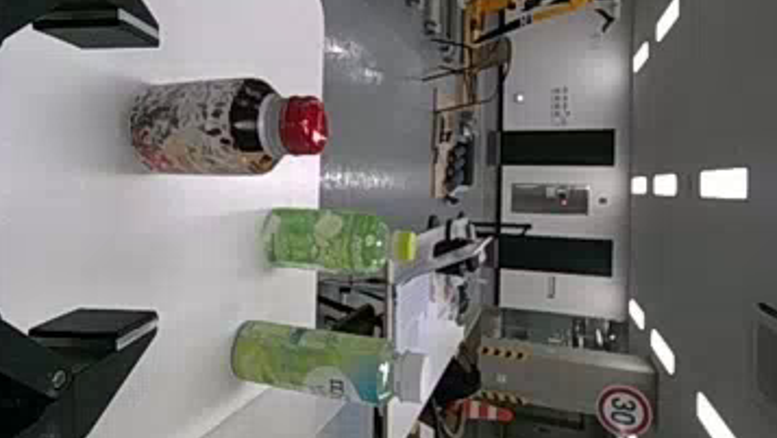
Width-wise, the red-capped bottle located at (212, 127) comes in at 0.058 meters.
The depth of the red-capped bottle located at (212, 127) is 0.287 meters.
